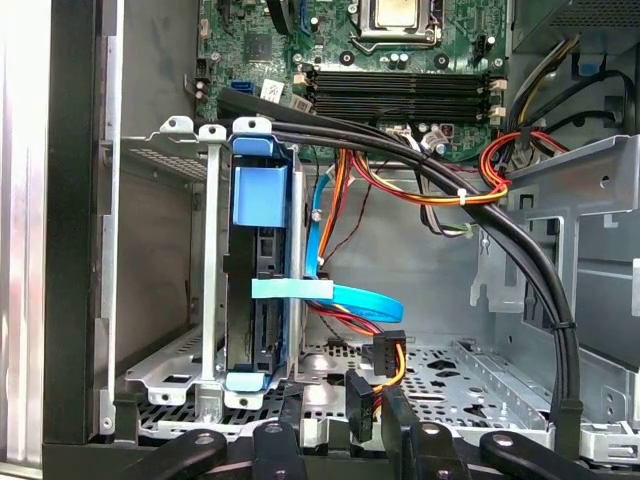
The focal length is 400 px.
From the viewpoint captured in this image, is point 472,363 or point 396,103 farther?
point 396,103

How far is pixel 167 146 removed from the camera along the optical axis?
196 mm

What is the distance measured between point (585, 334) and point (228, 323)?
182 mm

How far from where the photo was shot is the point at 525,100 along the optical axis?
29.8cm

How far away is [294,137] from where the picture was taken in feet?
0.798

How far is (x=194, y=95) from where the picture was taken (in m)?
0.315

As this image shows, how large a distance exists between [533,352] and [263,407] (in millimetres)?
182

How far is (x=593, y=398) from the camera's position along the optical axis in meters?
0.193

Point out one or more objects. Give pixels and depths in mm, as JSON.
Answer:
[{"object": "metal drive cage", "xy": [210, 299], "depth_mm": 181}, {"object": "black connector", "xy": [388, 349], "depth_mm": 188}]

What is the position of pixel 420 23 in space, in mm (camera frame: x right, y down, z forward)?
(79, -174, 307)

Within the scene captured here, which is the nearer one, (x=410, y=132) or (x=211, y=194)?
(x=211, y=194)

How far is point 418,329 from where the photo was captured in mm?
330

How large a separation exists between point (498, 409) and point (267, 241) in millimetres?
151

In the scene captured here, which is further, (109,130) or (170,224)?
(170,224)

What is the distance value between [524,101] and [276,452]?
305 mm

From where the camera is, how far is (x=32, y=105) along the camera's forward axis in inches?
13.32

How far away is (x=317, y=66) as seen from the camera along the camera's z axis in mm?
313

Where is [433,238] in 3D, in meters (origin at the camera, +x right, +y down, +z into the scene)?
(0.095, -0.006, 0.330)
